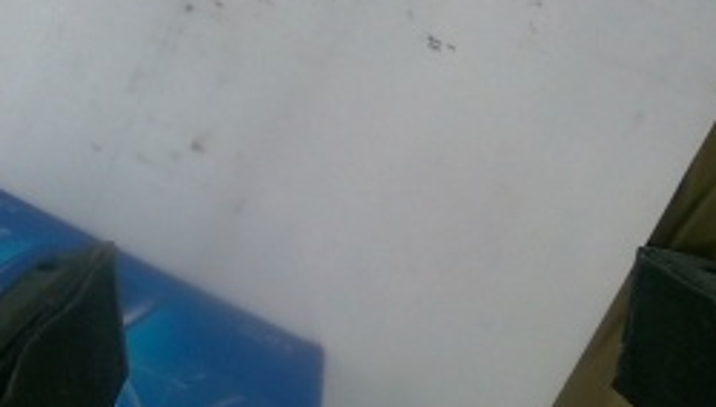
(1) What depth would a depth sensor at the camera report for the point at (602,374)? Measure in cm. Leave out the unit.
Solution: 49.7
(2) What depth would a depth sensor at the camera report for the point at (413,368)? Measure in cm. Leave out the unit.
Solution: 37.2
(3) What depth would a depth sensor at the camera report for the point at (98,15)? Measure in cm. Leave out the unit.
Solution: 34.2
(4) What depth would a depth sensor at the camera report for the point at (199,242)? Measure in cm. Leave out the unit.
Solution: 35.6
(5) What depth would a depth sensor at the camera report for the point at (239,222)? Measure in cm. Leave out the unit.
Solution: 35.7
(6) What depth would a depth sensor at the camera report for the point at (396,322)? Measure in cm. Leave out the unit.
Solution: 36.8
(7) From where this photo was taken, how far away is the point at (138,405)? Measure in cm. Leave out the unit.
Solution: 20.6
